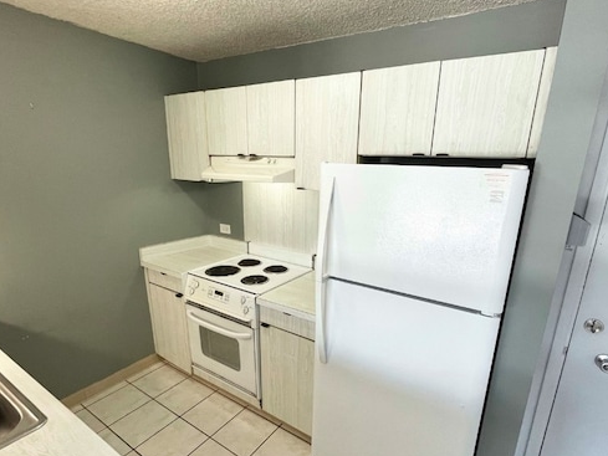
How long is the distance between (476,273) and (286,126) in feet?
4.38

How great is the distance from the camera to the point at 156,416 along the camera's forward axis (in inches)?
85.3

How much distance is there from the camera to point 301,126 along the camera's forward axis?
1870 mm

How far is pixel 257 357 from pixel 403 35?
6.80 feet

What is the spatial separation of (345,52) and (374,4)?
16.9 inches

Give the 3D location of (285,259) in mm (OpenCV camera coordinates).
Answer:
(-133, 255, 2528)

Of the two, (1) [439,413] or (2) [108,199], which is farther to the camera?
(2) [108,199]

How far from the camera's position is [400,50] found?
187cm

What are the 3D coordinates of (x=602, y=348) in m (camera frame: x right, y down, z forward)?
(1.31, 0.53, 1.27)

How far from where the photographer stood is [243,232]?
9.05 ft

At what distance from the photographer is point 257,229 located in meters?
2.65

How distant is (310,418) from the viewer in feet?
6.08

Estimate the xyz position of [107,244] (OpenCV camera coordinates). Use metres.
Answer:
(-1.38, 0.13, 2.39)

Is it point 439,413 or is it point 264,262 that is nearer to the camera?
point 439,413

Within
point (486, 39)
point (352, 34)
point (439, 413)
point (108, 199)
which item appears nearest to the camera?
point (439, 413)

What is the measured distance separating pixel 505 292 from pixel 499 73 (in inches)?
32.8

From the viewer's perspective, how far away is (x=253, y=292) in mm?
1959

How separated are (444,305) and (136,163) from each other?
230 centimetres

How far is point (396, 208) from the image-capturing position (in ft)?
4.01

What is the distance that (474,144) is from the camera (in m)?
1.32

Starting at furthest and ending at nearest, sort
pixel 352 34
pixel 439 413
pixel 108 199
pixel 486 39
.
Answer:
pixel 108 199 → pixel 352 34 → pixel 486 39 → pixel 439 413

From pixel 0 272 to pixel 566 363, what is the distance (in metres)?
3.02

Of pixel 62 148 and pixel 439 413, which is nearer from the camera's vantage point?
pixel 439 413
